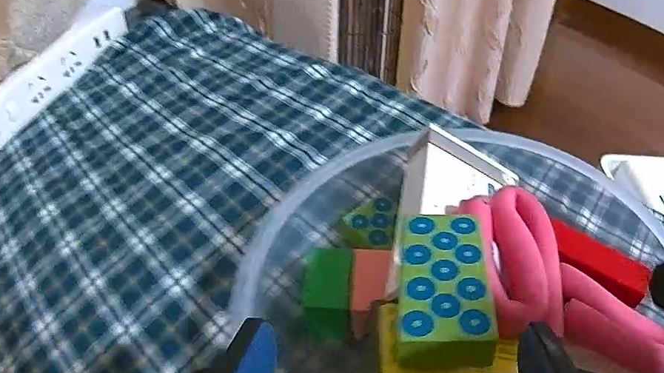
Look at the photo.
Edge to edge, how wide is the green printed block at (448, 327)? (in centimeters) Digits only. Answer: 3
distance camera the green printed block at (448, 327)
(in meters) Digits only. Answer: 0.13
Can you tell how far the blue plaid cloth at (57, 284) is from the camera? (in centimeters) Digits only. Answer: 21
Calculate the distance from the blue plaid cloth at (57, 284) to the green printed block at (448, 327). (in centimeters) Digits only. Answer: 22
